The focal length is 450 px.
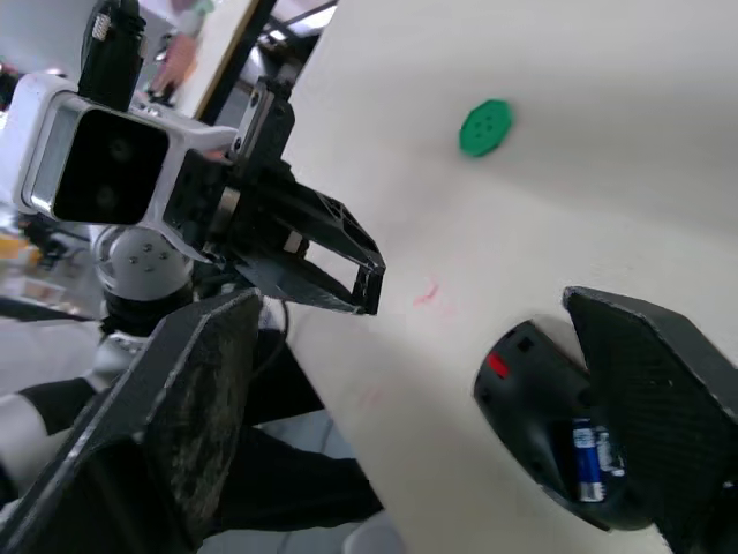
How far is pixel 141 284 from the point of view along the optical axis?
0.993 feet

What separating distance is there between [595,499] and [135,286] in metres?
0.291

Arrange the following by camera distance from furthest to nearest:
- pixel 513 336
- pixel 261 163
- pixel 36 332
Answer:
1. pixel 36 332
2. pixel 513 336
3. pixel 261 163

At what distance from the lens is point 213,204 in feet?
0.603

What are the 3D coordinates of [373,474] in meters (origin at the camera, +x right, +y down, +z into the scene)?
(0.001, 0.143, 0.315)

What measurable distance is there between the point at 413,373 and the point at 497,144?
176 mm

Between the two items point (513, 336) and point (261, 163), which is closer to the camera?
point (261, 163)

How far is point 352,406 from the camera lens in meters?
0.354

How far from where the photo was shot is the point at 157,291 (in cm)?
31.1

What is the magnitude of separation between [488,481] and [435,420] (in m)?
0.052

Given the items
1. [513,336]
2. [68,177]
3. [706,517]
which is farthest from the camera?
[513,336]

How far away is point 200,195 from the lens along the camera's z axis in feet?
0.605

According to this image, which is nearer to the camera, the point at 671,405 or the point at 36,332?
the point at 671,405

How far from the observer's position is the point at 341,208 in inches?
7.46

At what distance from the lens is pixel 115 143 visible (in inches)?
6.48

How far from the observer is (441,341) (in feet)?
1.016

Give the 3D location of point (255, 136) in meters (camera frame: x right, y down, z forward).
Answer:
(-0.048, -0.055, 0.185)

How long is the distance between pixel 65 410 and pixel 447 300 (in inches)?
11.26

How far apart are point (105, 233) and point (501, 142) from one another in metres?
0.277

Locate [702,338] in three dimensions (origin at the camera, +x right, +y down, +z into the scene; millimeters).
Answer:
(51, 11, 69)

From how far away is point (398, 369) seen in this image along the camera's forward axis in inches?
12.99

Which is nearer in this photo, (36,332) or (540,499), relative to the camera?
(540,499)

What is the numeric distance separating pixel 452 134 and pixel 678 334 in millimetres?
325
